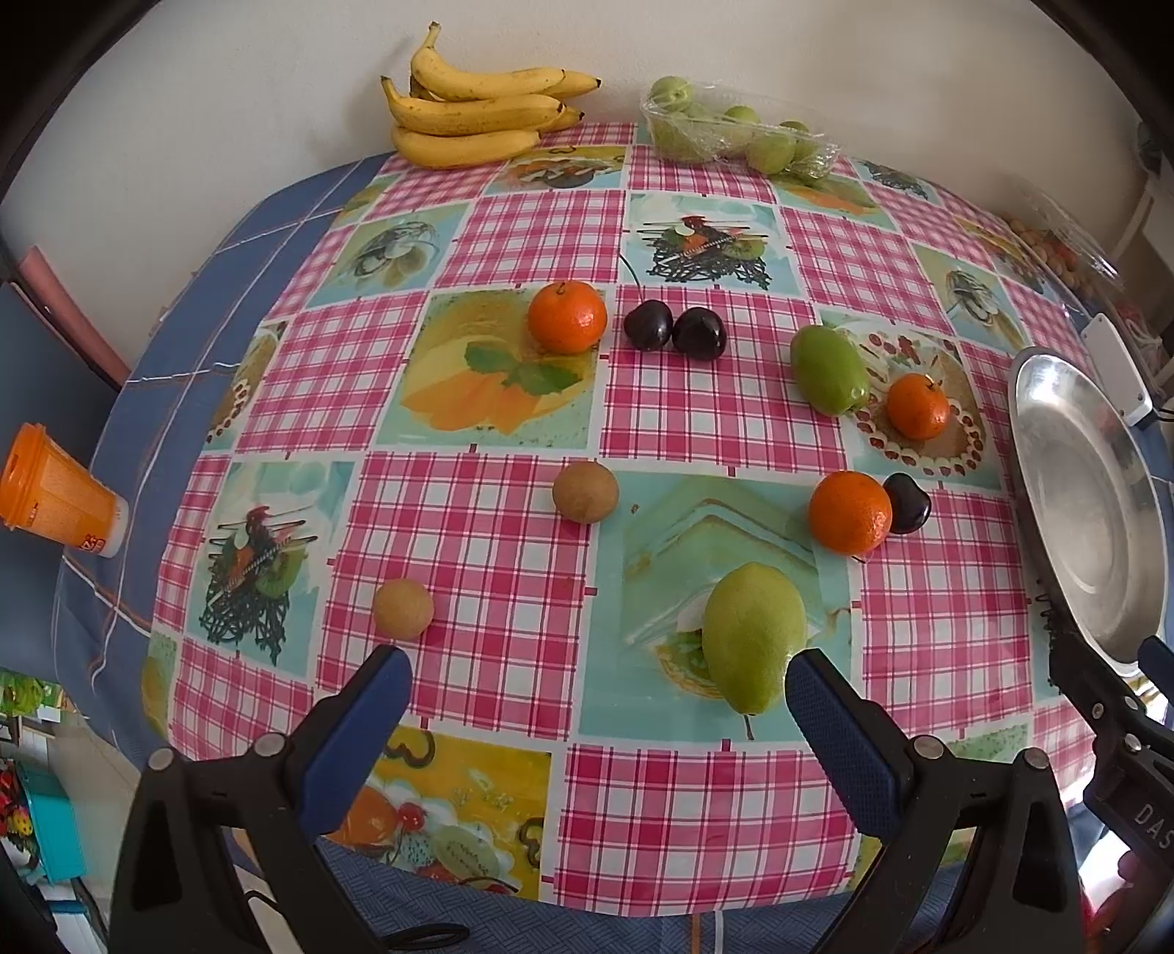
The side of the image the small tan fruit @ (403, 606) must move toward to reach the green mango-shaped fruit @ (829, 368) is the right.
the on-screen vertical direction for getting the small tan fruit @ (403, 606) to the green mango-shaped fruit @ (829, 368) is up
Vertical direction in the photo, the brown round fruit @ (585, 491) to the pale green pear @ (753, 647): down.
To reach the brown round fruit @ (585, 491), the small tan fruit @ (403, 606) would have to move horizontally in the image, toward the right.
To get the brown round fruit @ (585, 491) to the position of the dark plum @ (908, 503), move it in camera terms 144 millimetres to the right, 4 millimetres down and 11 millimetres back.
